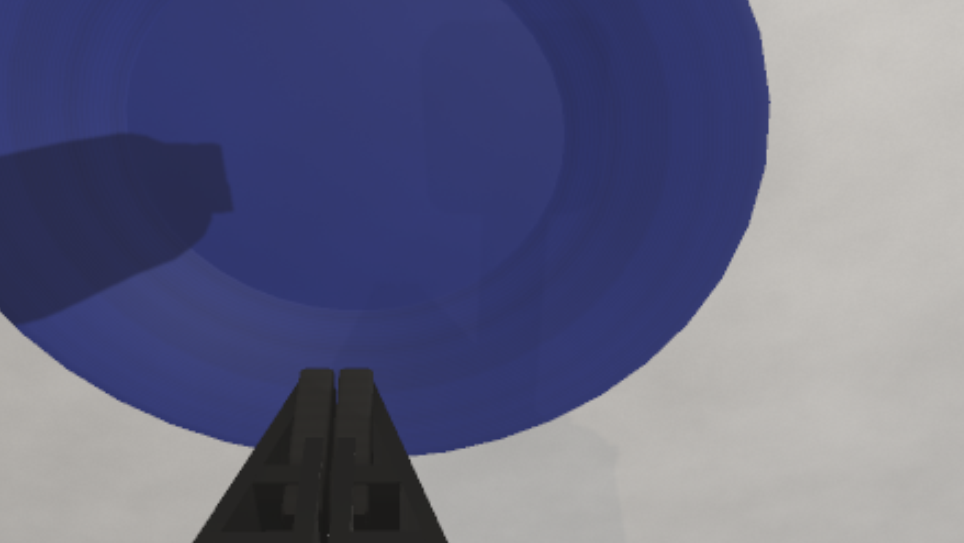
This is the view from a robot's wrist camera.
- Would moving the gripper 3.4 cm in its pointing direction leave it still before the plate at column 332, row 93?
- yes
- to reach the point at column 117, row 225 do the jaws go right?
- no
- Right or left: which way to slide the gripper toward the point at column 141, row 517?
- left
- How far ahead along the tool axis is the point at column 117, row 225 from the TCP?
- ~7.2 cm
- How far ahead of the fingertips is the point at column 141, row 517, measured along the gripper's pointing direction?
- ~7.7 cm
